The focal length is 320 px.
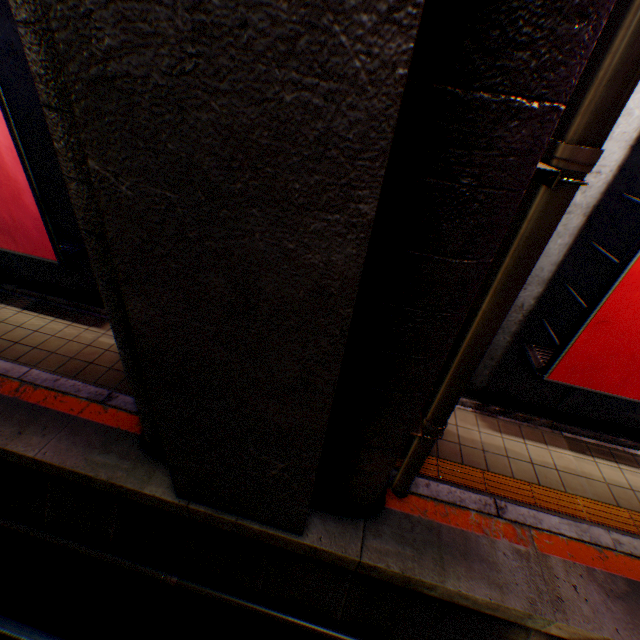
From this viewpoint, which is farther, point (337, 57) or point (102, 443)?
point (102, 443)

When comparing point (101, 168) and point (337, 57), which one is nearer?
point (337, 57)

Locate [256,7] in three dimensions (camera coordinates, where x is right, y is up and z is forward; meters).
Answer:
(-0.23, 1.15, 1.18)

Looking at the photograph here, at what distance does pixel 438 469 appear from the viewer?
14.4 feet

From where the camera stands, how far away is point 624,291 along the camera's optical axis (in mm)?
3354

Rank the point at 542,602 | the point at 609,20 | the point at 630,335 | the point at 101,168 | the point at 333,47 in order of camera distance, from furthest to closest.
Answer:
the point at 630,335
the point at 542,602
the point at 609,20
the point at 101,168
the point at 333,47

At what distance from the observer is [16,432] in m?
4.07

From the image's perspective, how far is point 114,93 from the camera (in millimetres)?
1449

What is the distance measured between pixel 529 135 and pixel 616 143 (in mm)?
2742

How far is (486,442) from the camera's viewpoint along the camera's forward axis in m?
4.86

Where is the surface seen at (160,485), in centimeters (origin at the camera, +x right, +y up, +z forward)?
(-188, -195, 378)

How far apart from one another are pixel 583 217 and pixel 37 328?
327 inches

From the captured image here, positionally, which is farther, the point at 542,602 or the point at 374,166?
the point at 542,602

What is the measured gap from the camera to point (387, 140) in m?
1.32

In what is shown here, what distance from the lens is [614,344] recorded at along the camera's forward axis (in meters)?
3.69

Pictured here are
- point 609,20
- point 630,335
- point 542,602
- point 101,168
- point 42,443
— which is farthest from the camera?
point 42,443

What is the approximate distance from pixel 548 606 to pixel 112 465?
506cm

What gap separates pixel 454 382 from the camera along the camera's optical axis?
2.89 metres

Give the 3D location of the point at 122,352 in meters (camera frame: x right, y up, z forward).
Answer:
(-1.95, -0.32, 3.16)

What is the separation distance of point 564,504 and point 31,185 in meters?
8.21

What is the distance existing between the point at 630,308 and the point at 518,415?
97.0 inches

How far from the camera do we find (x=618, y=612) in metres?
3.34

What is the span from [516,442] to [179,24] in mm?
5961
